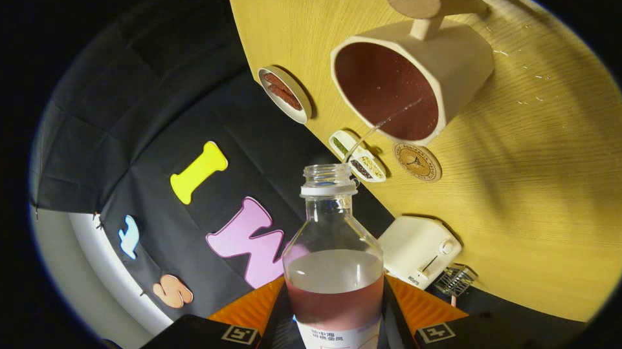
When you look at this photo, can you tell me which of the two, the surface at (241, 99) or the surface at (377, 329), is positioned farther away from the camera that took it? The surface at (241, 99) is further.
Camera-to-surface at (242, 274) range? Round it. It's about 0.70 meters away.
How far does the camera sit from the surface at (267, 74)? Round it. Approximately 0.48 meters.
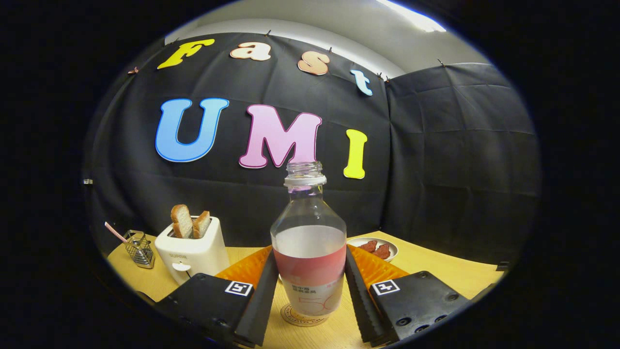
When you look at this photo, can you tell me which of the two, the surface at (384, 245) or the surface at (408, 197), is positioned farther away from the camera that took it? The surface at (408, 197) is further.
Camera-to-surface at (396, 235) range? Round it. It's about 0.94 meters away.
How far does the camera sit from the surface at (299, 292)? Round it. Approximately 0.10 meters.
